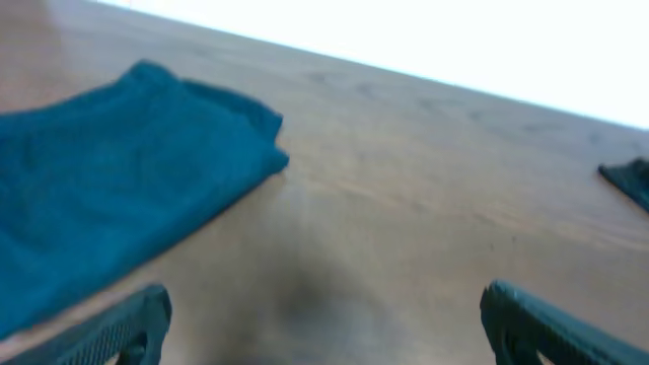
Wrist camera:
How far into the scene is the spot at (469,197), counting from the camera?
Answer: 0.43 m.
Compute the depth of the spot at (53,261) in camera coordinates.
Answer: 0.25 m.
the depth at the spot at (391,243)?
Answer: 0.36 m.
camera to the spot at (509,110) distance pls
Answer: 0.61 m.
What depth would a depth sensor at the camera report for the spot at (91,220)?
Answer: 0.27 m.
